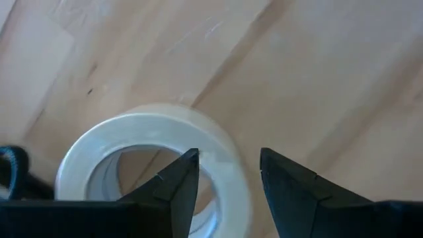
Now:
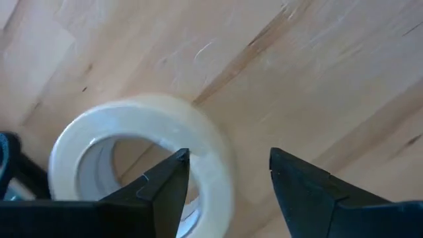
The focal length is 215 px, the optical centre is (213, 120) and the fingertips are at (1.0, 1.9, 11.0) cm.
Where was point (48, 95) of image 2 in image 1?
[51, 102]
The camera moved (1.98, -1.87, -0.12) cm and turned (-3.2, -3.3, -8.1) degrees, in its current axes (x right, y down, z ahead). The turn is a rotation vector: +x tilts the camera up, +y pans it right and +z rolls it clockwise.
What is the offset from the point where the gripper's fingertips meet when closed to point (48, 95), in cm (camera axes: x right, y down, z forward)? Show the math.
Same point in image 1: (51, 102)
Lens distortion: small
Corrected for the turn = (51, 102) rotated by (3.2, 3.3, 8.1) degrees = (73, 70)
Disparity in x = 73 − 48 = 25 px
Pixels from centre = 73 − 213 = -140 px
Depth = (focal length × move right − pixels from centre × move ahead) / disparity = (215 × 1.98 − (-140) × (-0.12)) / 25 = (425.7 − 16.8) / 25 = 408.9 / 25 = 16.4 cm
Right of the camera = (x − centre x) × depth / focal length = (48 − 213) × 16.4 / 215 = -12.6 cm
Down from the camera = (y − centre y) × depth / focal length = (95 − 120) × 16.4 / 215 = -1.9 cm
Offset = (right, down, depth) − fingertips = (-12.6, -1.9, 16.4) − (1.0, 1.9, 11.0) = (-13.6, -3.8, 5.4) cm
Would closing now pinch that exact spot? no
